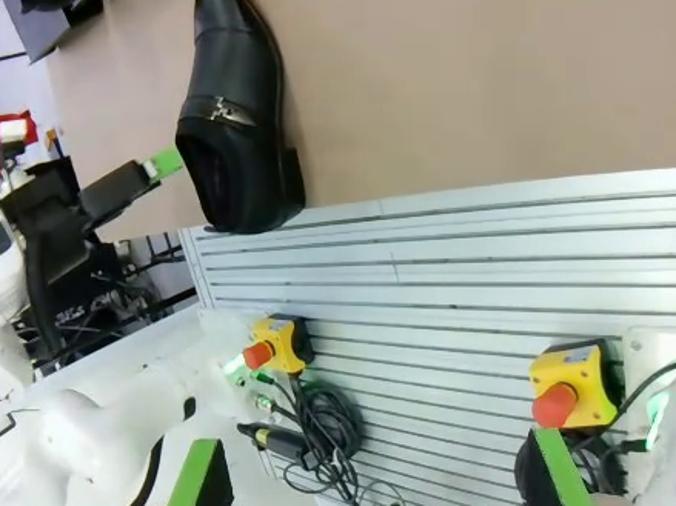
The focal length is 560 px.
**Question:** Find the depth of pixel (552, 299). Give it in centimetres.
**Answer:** 57.6 cm

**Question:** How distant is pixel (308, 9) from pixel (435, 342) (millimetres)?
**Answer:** 440 mm

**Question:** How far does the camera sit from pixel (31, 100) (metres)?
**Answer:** 3.249 m

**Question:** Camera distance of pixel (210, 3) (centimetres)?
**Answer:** 52.3 cm

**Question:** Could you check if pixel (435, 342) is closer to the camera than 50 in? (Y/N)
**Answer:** Y

